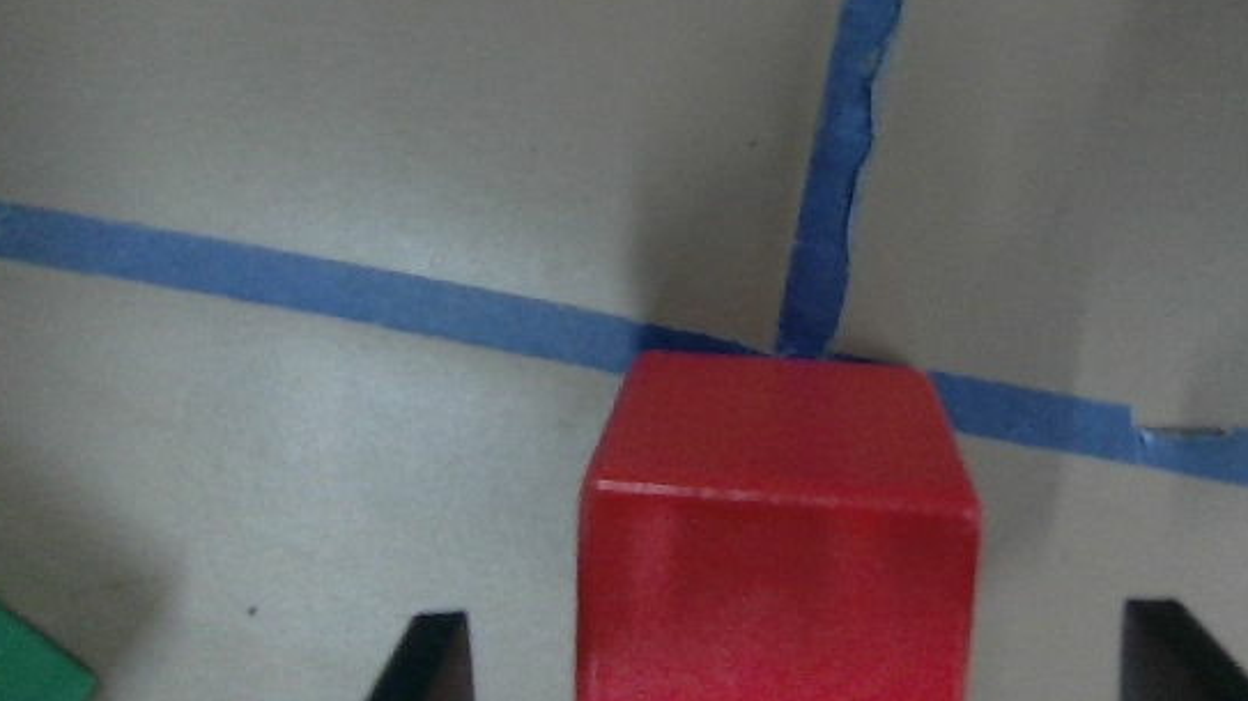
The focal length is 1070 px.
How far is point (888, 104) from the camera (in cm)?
16.6
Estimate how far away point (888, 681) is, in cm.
13.2
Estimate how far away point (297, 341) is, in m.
0.181
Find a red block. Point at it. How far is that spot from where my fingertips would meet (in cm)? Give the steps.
Where the fingertips would meet: pixel (788, 628), depth ~ 16.0 cm
Red block: pixel (780, 536), depth ~ 12.9 cm
Ahead = object depth - fingertip depth = 12.9 - 16.0 = -3.1 cm
Right of the fingertips ~ -0.3 cm
Down from the fingertips ~ -2.2 cm
Distance = sqrt(ahead**2 + right**2 + down**2) = sqrt((-3.1)**2 + (-0.3)**2 + (-2.2)**2) = 3.8 cm
